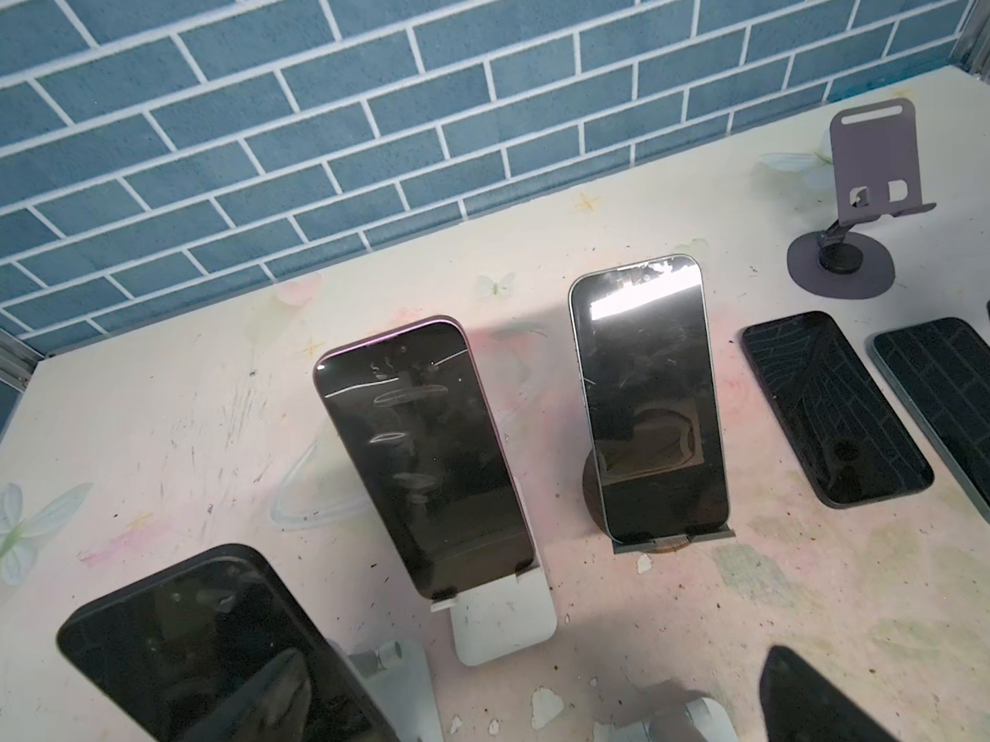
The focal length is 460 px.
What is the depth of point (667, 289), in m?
0.242
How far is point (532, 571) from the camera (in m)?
0.262
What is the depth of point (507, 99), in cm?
46.9
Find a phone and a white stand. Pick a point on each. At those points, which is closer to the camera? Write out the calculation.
Phone: at (400, 389), depth ≈ 21.2 cm
White stand: at (391, 670), depth ≈ 28.2 cm
Compare the depths: 21.2 < 28.2
Closer to the camera: phone
